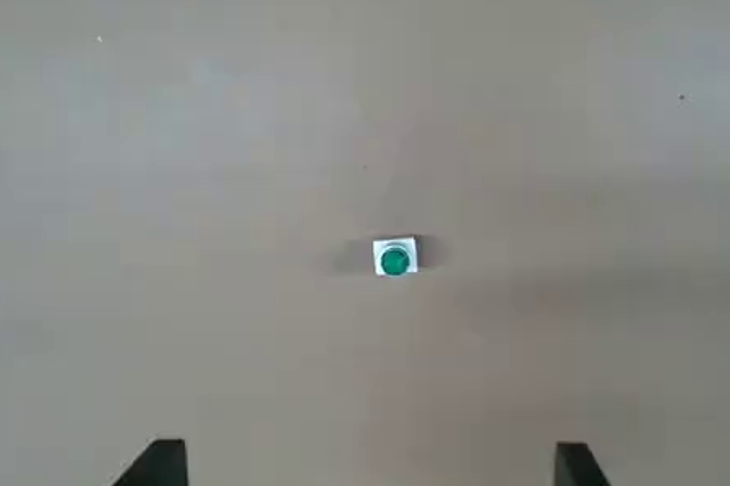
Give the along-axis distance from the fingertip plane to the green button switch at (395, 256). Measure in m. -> That'd be 0.384 meters.
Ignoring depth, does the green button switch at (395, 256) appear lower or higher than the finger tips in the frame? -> In the frame, the green button switch at (395, 256) appears higher than the finger tips.
